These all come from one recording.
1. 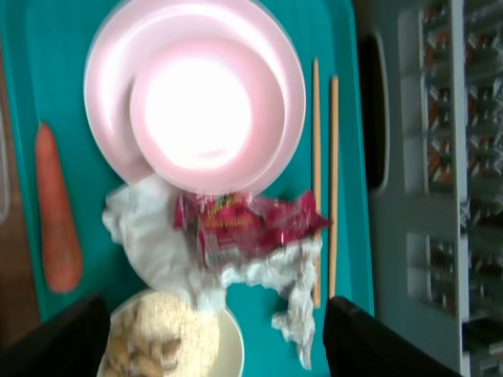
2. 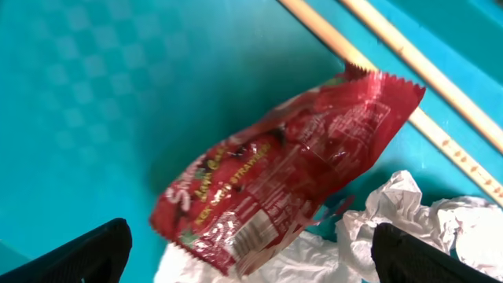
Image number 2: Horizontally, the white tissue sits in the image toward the right.
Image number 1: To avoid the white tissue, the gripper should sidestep right.
